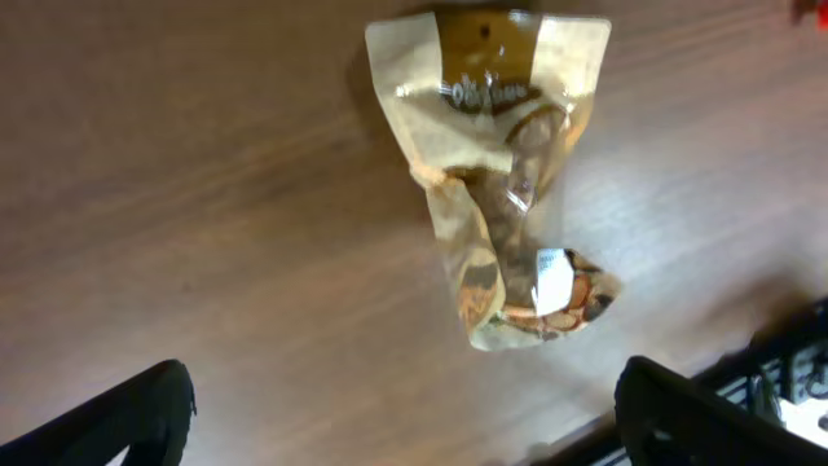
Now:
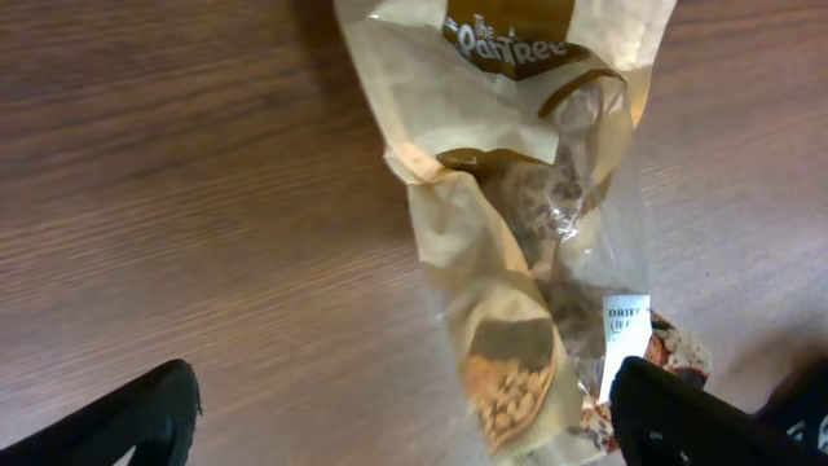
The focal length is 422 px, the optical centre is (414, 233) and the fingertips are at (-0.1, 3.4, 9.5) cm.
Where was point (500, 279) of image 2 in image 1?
[477, 243]
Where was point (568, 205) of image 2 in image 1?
[522, 197]
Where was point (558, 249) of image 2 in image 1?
[523, 225]
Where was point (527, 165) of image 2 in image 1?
[496, 173]
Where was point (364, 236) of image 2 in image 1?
[400, 223]
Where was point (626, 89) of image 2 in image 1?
[572, 114]
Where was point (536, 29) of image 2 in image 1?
[508, 76]
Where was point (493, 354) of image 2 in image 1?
[471, 284]
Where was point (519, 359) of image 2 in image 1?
[482, 284]
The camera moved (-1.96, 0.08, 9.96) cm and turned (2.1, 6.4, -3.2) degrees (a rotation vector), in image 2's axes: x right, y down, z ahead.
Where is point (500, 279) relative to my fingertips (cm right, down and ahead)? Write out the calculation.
Match in image 1: (477, 243)
Lens distortion: small
Without the rotation = (477, 243) rotated by (-2.1, -6.4, 3.2) degrees = (428, 260)
Parallax in x = 428 - 500 = -72 px
Pixels from centre = 428 - 414 = 14 px
Depth = (focal length · move right - pixels from centre · move ahead) / parallax = (422 · (-1.96) - 14 · 9.96) / (-72) = (-827.12 - 139.44) / (-72) = -966.56 / (-72) = 13.4 cm
Right of the camera = (x - centre x) · depth / focal length = (500 - 414) · 13.4 / 422 = 2.7 cm
Down from the camera = (y - centre y) · depth / focal length = (279 - 233) · 13.4 / 422 = 1.5 cm
Offset = (right, down, depth) - fingertips = (2.7, 1.5, 13.4) - (-0.1, 3.4, 9.5) = (2.8, -1.9, 3.9) cm
Between the fingers? no
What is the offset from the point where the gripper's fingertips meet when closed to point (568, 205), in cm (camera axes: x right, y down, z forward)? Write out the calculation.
Match in image 1: (522, 197)
Lens distortion: small
Without the rotation = (522, 197) rotated by (-2.1, -6.4, 3.2) degrees = (474, 218)
Parallax in x = 474 - 568 = -94 px
Pixels from centre = 474 - 414 = 60 px
Depth = (focal length · move right - pixels from centre · move ahead) / parallax = (422 · (-1.96) - 60 · 9.96) / (-94) = (-827.12 - 597.6) / (-94) = -1424.72 / (-94) = 15.2 cm
Right of the camera = (x - centre x) · depth / focal length = (568 - 414) · 15.2 / 422 = 5.5 cm
Down from the camera = (y - centre y) · depth / focal length = (205 - 233) · 15.2 / 422 = -1.0 cm
Offset = (right, down, depth) - fingertips = (5.5, -1.0, 15.2) - (-0.1, 3.4, 9.5) = (5.6, -4.4, 5.7) cm
Between the fingers? no
